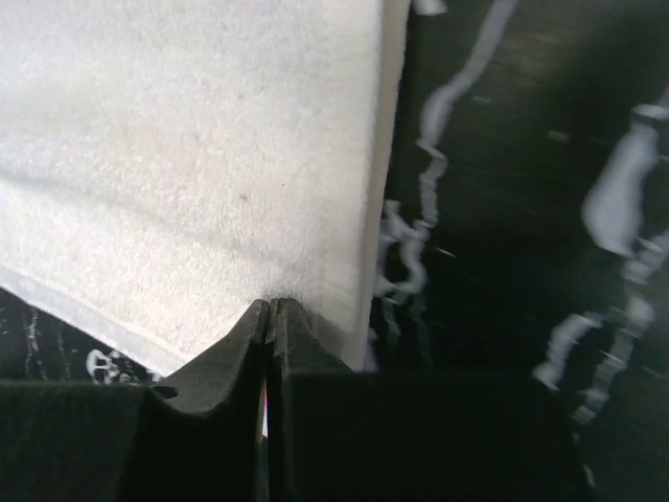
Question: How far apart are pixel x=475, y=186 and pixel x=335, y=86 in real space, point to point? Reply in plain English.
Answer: roughly 4.5cm

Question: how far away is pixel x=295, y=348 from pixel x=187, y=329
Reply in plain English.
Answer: Approximately 9.8cm.

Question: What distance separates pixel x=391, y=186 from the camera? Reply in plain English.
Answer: Maybe 12.6cm.

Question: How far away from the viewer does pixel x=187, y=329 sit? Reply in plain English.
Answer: Around 17.8cm.

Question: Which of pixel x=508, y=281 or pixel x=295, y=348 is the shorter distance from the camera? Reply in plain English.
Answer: Pixel x=295, y=348 is closer to the camera.

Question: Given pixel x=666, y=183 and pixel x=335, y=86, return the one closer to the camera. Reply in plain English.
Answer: Pixel x=666, y=183 sits closer.

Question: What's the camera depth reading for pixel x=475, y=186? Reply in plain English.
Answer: 11.6cm, roughly.

